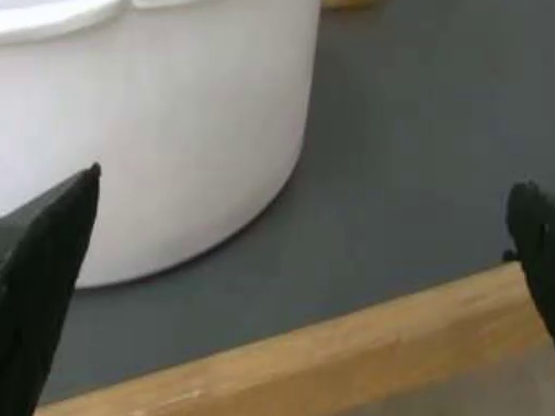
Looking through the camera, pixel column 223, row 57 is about eighteen centimetres away.
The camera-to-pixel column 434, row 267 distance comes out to twenty-one centimetres.
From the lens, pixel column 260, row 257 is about twenty-two centimetres away.
